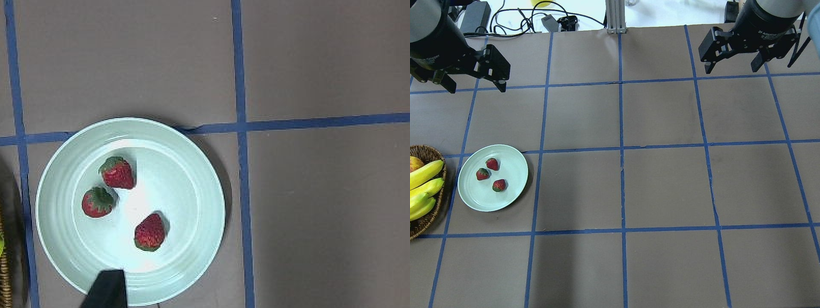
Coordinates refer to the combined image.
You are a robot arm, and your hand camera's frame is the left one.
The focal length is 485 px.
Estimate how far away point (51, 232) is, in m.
0.509
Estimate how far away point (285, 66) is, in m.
0.508
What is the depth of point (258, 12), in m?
0.503
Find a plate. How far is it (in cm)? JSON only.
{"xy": [63, 226], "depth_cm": 51.4}
